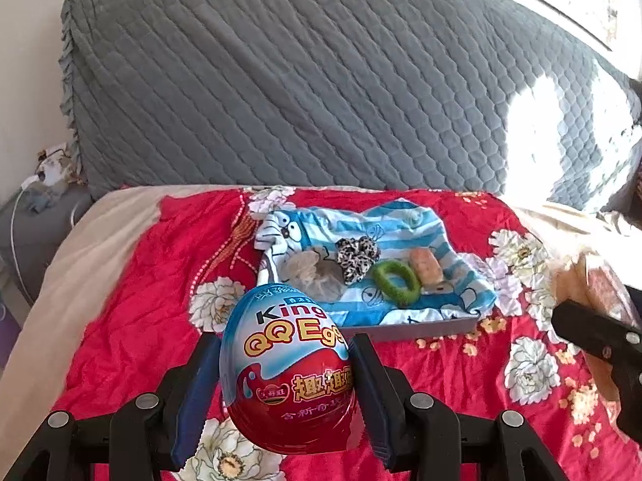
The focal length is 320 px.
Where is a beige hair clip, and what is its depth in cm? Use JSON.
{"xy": [313, 266], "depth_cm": 45.6}
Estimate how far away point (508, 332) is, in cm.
37.3
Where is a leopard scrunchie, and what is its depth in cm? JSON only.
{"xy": [357, 253], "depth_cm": 48.5}
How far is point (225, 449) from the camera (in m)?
0.293
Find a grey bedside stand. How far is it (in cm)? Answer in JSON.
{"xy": [32, 225], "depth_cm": 70.1}
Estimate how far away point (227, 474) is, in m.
0.274
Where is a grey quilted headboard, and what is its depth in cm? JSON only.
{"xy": [318, 87], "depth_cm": 63.8}
